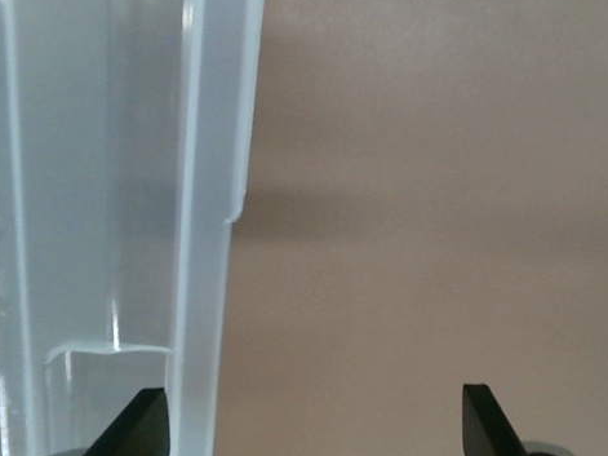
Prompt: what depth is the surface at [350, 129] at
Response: 312 millimetres

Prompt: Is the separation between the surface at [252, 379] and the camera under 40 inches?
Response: Yep

